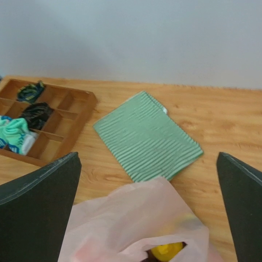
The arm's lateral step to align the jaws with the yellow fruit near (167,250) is 3.7 centimetres right.
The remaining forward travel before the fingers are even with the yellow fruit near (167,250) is 2.3 centimetres.
